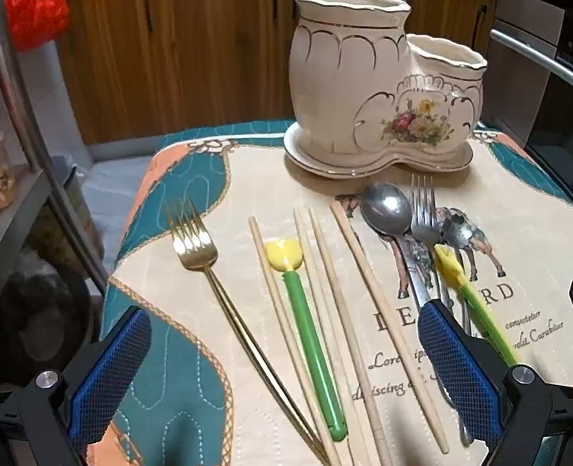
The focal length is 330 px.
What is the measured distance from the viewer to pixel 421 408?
15.0 cm

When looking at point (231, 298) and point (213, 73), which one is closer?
point (231, 298)

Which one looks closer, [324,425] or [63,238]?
[324,425]

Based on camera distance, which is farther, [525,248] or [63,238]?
[63,238]

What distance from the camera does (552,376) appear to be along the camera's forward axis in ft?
0.49

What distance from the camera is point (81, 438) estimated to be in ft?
0.18

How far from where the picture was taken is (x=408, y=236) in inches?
9.41

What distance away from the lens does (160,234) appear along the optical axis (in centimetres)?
23.2

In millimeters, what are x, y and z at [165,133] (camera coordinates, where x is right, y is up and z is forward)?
(-451, 367, 1143)

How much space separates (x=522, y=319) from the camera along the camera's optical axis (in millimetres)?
181

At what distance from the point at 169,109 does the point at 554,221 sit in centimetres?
115.0

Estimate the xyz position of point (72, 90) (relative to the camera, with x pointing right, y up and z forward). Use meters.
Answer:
(-0.776, 0.502, 0.936)

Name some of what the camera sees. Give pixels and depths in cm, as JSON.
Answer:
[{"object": "cream two-pot ceramic holder", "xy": [385, 94], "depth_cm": 21.1}, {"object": "gold fork", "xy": [221, 288], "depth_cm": 20.1}, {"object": "steel fork", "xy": [423, 214], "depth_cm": 25.2}, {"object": "quilted mat", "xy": [188, 397], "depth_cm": 15.5}, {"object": "yellow-green slotted utensil", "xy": [474, 295], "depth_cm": 18.9}, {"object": "steel spoon", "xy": [385, 207], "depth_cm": 24.4}]

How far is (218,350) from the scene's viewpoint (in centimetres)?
17.7

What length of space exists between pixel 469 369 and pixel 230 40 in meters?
1.09

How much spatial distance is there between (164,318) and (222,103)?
3.429 feet

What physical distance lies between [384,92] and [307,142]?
8.4cm

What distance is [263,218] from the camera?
0.25 metres
